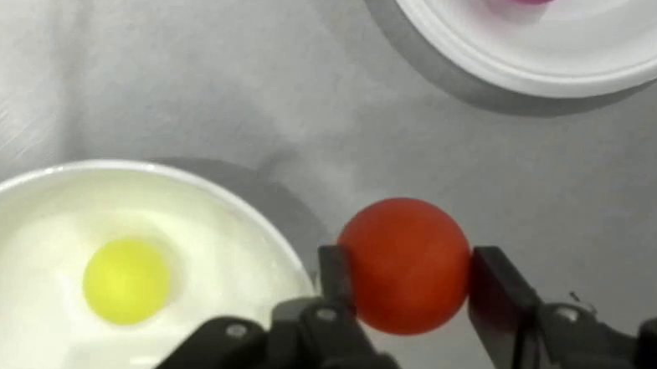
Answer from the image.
**Question:** If the red ball at <403, 242> were nudged slightly to the right in the image, would the gap between it and the yellow ball at <128, 275> in the photo shrink?
**Answer:** No.

**Question:** If the yellow ball at <128, 275> stays put and the red ball at <403, 242> is nudged so they touch, which way is the red ball at <403, 242> nudged, right or left, as the camera sees it?
**Answer:** Left.

**Question:** To bring the camera into contact with one of the yellow ball at <128, 275> or the red ball at <403, 242>, which needs more travel?
**Answer:** The yellow ball.

